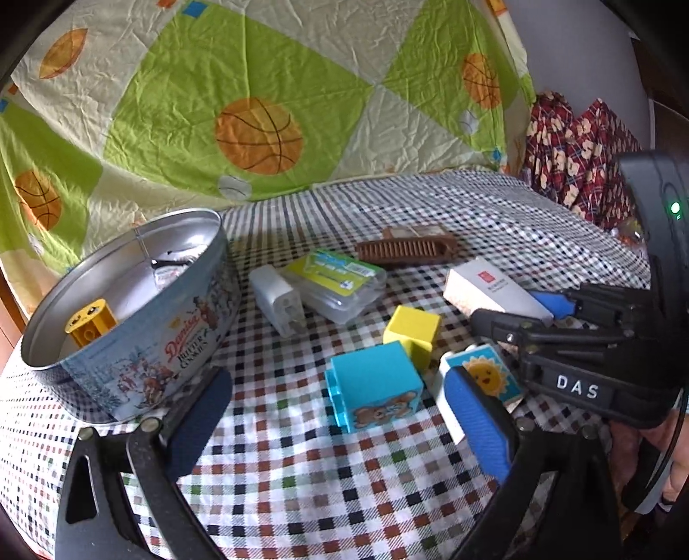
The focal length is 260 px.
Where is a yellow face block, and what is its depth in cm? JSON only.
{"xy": [414, 327], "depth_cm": 14.5}
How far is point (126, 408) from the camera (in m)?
0.12
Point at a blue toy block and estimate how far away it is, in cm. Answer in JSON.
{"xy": [374, 386], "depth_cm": 11.5}
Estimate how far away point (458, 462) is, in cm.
10.2
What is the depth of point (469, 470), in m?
0.10
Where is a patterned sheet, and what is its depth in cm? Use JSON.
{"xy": [278, 483], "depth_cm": 10.2}
